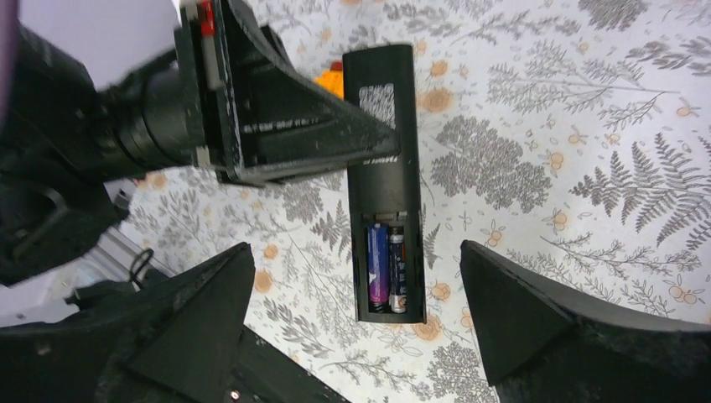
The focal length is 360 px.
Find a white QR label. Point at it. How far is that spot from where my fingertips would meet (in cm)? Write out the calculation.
Where the fingertips would meet: pixel (356, 250), depth: about 14.9 cm
White QR label: pixel (376, 96), depth: about 19.3 cm
Forward = object depth - fingertip depth = 19.3 - 14.9 = 4.4 cm
Right of the fingertips: about 1.0 cm
Down from the fingertips: about -7.6 cm
Total distance = sqrt(forward^2 + right^2 + down^2) = sqrt(4.4^2 + 1.0^2 + (-7.6)^2) = 8.8 cm
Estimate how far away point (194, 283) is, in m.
0.098
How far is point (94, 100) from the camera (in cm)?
20.2
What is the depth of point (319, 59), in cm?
48.6
